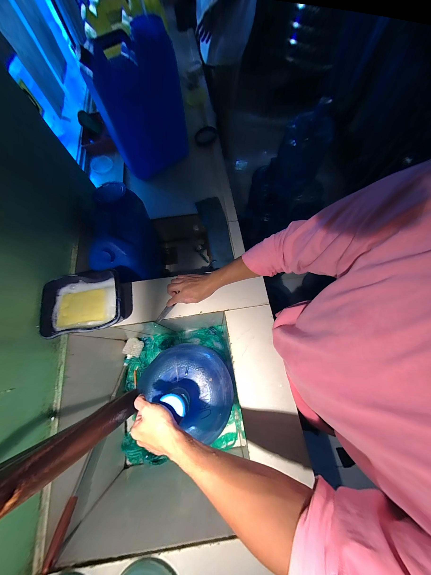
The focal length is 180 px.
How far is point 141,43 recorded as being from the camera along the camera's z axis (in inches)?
24.79

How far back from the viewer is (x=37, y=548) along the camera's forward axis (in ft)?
1.279

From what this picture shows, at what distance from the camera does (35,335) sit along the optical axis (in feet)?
1.471

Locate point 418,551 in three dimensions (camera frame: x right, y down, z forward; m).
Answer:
(0.166, 0.216, 0.148)

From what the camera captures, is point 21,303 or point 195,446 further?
point 21,303

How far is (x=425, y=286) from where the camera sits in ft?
0.512

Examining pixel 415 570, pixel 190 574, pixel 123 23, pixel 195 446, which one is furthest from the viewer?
pixel 123 23

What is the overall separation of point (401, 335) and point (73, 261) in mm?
805

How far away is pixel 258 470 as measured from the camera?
25.6 centimetres

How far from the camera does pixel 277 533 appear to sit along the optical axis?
0.647 feet

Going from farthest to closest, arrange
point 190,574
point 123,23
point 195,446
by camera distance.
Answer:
1. point 123,23
2. point 190,574
3. point 195,446

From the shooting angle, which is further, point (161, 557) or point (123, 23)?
point (123, 23)

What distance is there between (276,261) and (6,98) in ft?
2.812

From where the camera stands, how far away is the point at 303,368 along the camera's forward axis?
1.022 ft

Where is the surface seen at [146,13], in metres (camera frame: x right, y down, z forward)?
(-0.236, -0.934, 0.616)

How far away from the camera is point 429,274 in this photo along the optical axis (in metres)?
0.156

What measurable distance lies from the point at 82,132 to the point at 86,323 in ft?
3.742

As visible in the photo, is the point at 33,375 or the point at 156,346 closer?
the point at 33,375

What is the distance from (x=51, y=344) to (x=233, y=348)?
1.642 feet

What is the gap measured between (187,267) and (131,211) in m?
0.390

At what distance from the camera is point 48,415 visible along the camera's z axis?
45.8 centimetres

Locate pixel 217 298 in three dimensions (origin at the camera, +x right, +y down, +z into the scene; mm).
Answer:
(6, 35, 557)

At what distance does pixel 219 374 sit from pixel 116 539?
0.467m
